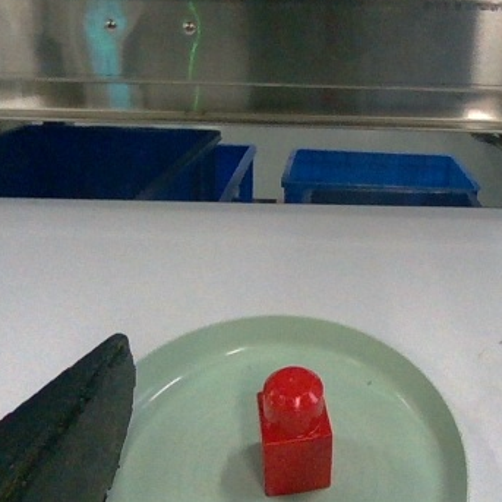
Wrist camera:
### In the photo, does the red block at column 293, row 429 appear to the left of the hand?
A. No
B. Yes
B

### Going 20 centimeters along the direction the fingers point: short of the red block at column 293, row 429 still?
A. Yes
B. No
B

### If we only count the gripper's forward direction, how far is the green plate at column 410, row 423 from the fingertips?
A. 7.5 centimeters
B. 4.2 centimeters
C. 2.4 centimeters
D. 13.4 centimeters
D

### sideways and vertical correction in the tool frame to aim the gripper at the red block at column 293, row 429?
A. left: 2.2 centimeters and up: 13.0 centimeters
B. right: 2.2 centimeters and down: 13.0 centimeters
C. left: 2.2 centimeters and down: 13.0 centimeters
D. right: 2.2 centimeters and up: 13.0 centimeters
C

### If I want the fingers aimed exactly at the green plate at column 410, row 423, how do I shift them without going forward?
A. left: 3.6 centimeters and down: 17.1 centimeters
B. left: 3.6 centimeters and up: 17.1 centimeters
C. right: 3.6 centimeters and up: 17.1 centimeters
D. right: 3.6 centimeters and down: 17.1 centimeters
D

